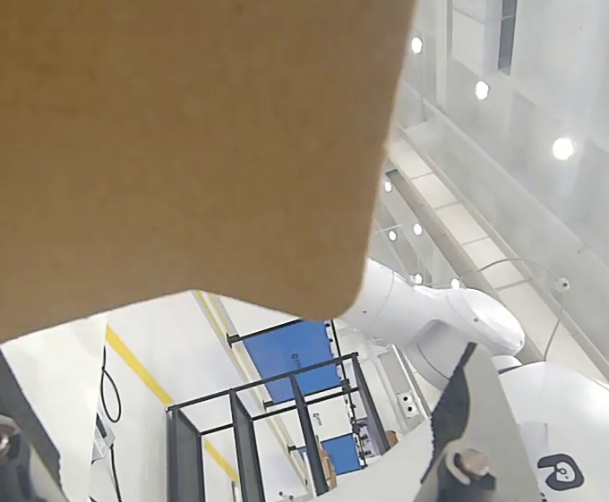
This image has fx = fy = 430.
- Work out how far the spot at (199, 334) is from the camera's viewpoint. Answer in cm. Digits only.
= 349
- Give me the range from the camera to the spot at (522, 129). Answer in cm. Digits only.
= 474
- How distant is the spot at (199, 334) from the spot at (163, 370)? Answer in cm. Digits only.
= 108
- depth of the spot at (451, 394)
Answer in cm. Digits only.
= 11
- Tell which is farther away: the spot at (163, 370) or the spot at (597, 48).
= spot at (597, 48)
